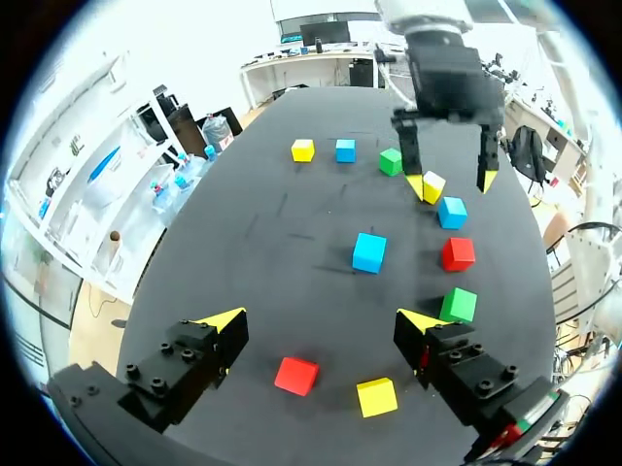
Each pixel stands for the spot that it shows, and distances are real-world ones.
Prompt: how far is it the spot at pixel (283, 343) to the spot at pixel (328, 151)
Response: Approx. 31.9 centimeters

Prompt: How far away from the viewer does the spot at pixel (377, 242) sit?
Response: Approx. 20.9 centimeters

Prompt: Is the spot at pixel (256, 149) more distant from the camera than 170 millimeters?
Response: Yes

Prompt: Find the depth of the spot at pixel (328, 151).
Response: Approx. 35.4 centimeters

